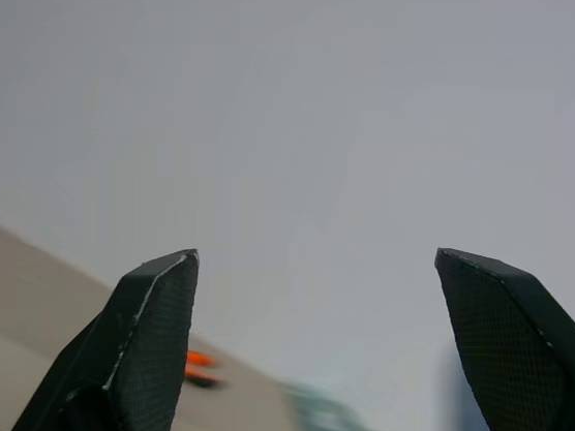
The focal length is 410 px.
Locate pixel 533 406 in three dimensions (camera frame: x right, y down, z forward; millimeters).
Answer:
(40, 31, 65)

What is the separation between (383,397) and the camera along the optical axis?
792 millimetres

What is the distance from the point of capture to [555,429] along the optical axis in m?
0.060

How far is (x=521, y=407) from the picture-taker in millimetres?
67

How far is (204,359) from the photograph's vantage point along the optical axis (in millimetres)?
583

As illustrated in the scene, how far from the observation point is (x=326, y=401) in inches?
30.52

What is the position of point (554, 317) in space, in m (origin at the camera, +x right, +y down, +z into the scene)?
(0.043, 0.017, 0.065)

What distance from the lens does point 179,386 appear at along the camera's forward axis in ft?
0.283

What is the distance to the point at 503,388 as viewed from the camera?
72 millimetres

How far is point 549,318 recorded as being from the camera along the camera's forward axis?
0.066 meters

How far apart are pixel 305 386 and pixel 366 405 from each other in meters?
0.142

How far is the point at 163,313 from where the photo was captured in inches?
2.99

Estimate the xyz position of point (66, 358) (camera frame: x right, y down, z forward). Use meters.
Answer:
(-0.033, 0.022, 0.060)
